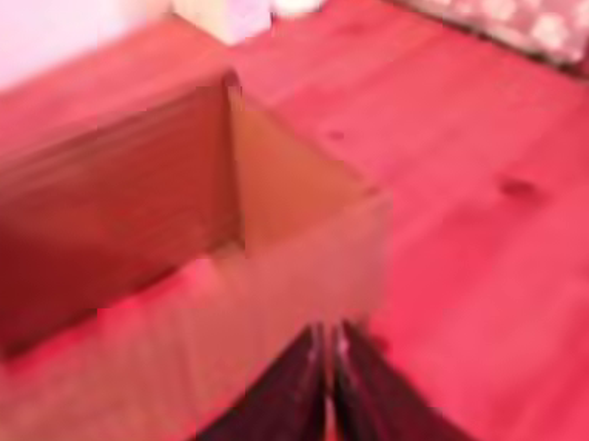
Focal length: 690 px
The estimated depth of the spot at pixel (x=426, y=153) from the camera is 538 millimeters.
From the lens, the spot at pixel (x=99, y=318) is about 415 millimeters away.
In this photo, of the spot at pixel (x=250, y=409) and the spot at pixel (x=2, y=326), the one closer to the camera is the spot at pixel (x=250, y=409).
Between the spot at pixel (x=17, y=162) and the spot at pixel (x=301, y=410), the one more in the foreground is the spot at pixel (x=301, y=410).
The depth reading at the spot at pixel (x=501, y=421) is 379 millimeters.
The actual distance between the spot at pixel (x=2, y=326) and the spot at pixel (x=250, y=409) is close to 309 millimeters.
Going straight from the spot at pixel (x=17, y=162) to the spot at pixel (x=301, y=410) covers 232 millimeters.
